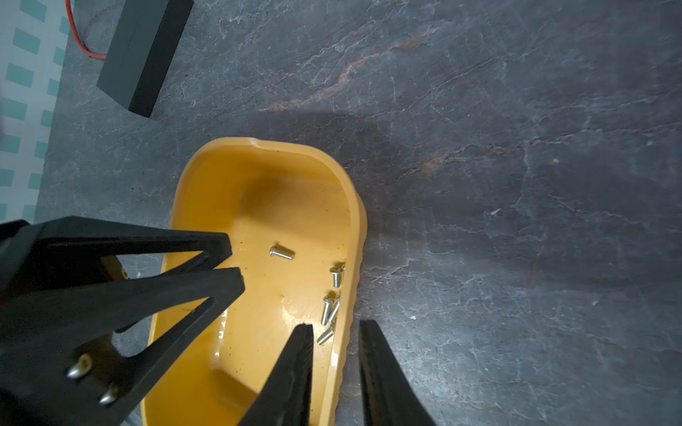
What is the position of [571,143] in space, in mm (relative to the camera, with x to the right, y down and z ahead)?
(160, -40, 161)

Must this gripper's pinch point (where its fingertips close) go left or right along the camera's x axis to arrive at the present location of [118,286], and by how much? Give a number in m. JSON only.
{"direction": "left", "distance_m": 0.089}

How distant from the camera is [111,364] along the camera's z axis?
0.107 meters

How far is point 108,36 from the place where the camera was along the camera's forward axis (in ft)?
1.322

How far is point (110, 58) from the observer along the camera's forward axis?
1.122 ft

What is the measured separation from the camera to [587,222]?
15.5 centimetres

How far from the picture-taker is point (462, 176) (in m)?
0.185

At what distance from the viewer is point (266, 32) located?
270mm

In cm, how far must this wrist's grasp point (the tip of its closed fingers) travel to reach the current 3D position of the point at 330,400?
8.2

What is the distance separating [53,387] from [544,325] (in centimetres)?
25.4

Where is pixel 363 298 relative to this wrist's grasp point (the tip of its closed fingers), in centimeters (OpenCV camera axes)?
(2.3, 2.2, 10.8)

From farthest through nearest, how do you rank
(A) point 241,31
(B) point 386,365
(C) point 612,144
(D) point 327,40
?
1. (A) point 241,31
2. (D) point 327,40
3. (C) point 612,144
4. (B) point 386,365

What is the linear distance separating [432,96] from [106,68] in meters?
0.448

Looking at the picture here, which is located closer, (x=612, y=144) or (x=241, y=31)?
(x=612, y=144)

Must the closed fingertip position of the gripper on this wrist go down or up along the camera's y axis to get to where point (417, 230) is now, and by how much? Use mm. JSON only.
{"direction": "up", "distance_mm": 33}

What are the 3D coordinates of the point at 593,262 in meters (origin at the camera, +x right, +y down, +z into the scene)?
(0.165, 0.033, 0.153)

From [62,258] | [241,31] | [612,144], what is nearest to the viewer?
[62,258]

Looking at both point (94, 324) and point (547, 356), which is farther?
point (547, 356)

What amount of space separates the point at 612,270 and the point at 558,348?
5.7 centimetres

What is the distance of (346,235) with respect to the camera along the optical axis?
21.1cm

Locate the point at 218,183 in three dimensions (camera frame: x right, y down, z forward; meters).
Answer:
(-0.108, -0.020, 0.221)

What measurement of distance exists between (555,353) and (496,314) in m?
0.037

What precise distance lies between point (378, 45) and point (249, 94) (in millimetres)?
148

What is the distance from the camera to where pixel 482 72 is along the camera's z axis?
18.5 cm

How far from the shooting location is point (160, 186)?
31.8 centimetres

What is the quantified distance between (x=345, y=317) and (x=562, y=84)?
21.0 centimetres

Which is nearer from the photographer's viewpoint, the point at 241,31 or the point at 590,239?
the point at 590,239
